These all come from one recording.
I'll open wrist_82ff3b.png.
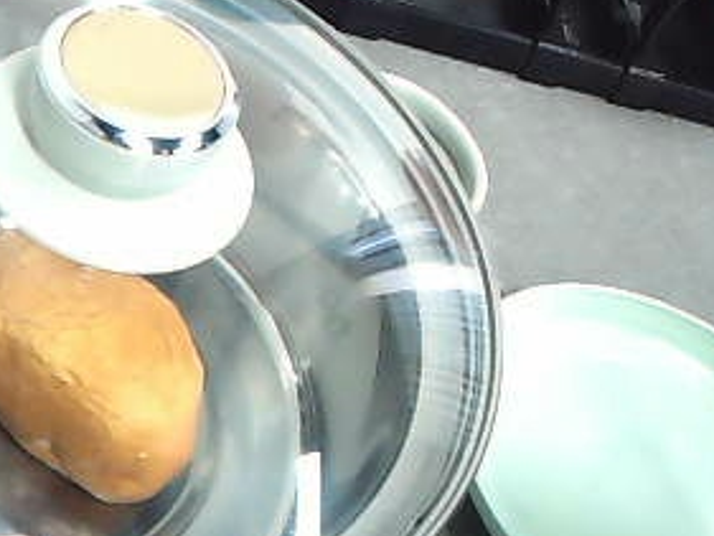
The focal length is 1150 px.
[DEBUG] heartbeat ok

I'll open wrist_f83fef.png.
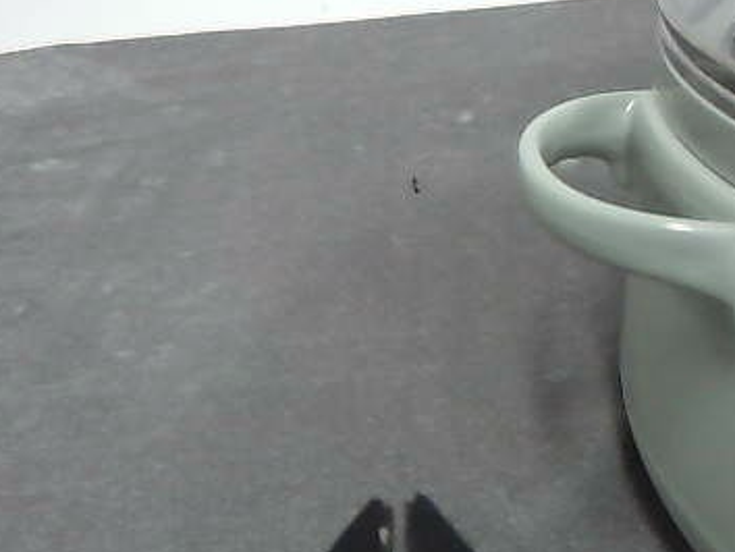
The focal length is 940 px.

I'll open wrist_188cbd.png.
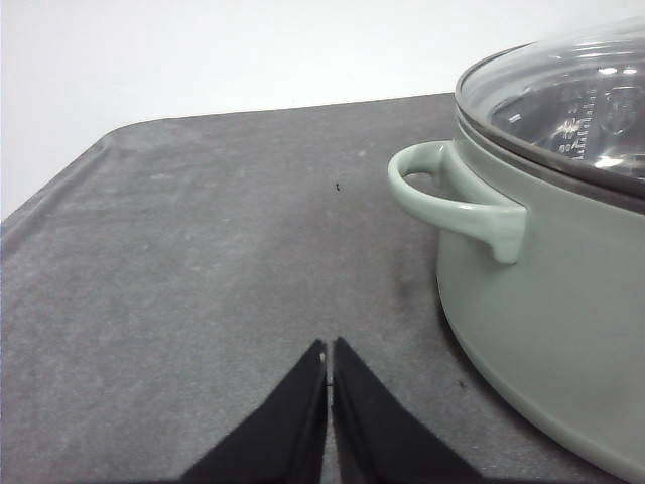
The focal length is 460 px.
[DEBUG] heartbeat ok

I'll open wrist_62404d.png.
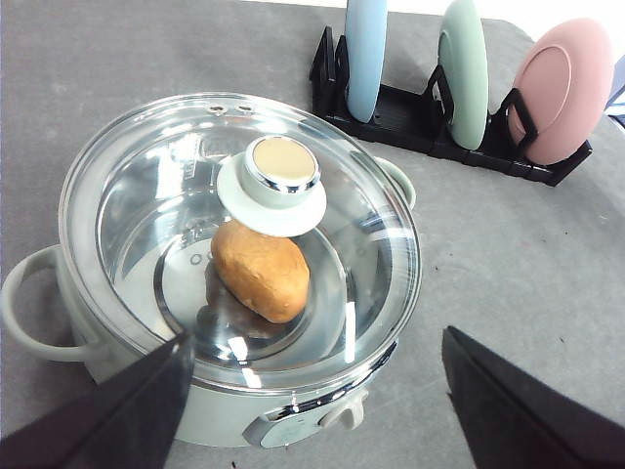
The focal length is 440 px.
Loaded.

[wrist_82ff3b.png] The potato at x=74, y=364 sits 0.319 m from the camera.
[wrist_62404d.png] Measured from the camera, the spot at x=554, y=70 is 0.621 m away.
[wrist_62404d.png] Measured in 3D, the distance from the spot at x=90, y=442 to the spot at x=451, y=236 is 0.535 m.
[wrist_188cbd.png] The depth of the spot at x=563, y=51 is 0.285 m.
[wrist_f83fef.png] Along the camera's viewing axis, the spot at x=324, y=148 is 0.535 m out.
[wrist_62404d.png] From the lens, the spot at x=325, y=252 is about 0.425 m away.
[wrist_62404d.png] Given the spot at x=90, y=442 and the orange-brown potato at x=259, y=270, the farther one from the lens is the orange-brown potato at x=259, y=270.
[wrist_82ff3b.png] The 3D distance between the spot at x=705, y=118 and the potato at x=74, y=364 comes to 0.495 m.
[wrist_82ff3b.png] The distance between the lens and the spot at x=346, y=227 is 0.384 m.
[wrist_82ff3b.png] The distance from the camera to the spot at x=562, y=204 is 0.618 m.
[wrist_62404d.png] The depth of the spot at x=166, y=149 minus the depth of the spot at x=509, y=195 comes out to -0.322 m.
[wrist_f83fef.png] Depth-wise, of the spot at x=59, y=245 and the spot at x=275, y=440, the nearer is the spot at x=275, y=440.
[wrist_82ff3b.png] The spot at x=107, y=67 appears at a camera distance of 0.254 m.
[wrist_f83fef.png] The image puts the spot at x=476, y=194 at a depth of 0.466 m.
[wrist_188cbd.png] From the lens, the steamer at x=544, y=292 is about 0.171 m away.
